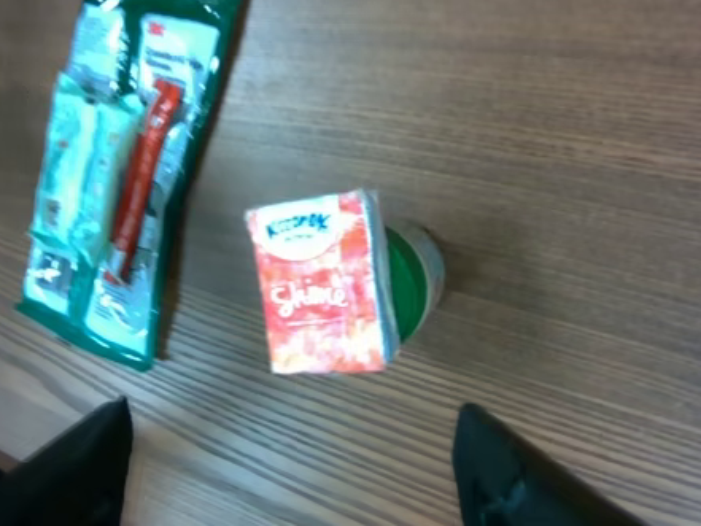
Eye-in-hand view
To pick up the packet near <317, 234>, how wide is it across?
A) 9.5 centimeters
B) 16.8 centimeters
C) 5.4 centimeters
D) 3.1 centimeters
C
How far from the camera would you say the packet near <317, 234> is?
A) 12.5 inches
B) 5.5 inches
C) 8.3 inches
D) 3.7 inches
C
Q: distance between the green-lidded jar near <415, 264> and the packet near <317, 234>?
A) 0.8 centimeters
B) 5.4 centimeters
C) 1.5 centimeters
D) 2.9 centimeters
B
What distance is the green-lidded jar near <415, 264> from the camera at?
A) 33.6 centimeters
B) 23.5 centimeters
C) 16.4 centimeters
B
